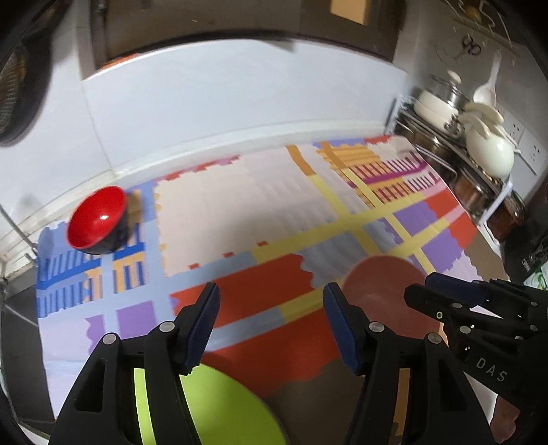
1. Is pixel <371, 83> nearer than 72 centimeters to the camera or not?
Yes.
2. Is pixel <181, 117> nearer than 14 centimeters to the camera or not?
No.
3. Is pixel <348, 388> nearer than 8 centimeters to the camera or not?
No.
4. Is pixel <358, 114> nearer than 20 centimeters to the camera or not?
No.
